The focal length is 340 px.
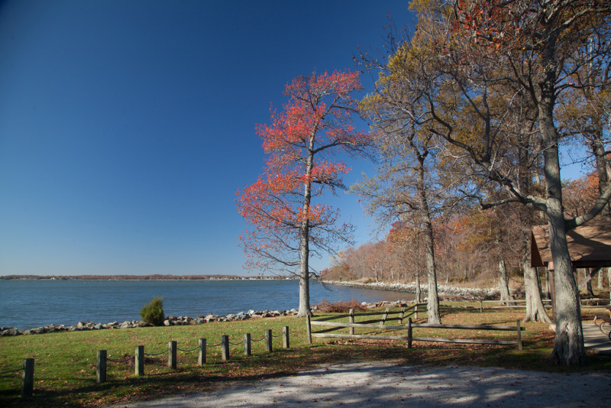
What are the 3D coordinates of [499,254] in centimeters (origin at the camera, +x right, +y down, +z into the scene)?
(1315, 344, 2311)

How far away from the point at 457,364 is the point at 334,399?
14.6ft

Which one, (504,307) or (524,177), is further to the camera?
(504,307)

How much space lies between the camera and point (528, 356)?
9.52m

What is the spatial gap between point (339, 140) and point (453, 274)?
6221 centimetres

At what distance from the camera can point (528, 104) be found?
12516 mm

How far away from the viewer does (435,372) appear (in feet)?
27.7

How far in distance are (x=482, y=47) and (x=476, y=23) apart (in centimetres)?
100

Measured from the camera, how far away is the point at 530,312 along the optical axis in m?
16.8

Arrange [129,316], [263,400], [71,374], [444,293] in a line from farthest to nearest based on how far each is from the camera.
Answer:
[444,293] → [129,316] → [71,374] → [263,400]

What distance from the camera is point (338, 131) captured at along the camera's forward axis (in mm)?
20984

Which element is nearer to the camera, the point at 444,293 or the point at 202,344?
the point at 202,344

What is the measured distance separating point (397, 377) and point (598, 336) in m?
9.03

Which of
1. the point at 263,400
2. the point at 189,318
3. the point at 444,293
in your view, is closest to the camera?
the point at 263,400

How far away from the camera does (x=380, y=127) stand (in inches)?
444

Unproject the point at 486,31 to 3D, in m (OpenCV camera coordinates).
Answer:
(4.36, -4.14, 8.20)

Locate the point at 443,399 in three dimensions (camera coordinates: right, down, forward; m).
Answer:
(2.57, 3.65, 6.36)

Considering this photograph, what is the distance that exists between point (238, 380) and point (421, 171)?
12.7 meters

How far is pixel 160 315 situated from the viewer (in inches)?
822

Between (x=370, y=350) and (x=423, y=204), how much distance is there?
7.36m

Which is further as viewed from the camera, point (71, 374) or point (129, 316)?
point (129, 316)

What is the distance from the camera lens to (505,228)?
19375 millimetres

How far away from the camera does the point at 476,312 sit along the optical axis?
22953 millimetres
